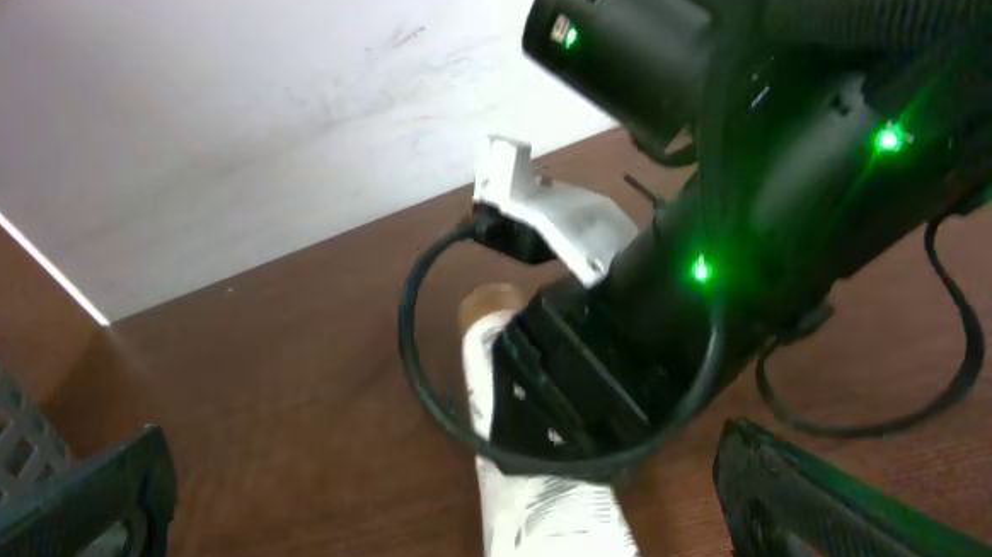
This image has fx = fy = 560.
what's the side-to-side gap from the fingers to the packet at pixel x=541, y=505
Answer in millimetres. right by 37
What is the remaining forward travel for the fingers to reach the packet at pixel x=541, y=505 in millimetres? 83
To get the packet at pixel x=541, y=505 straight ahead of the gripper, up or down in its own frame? down
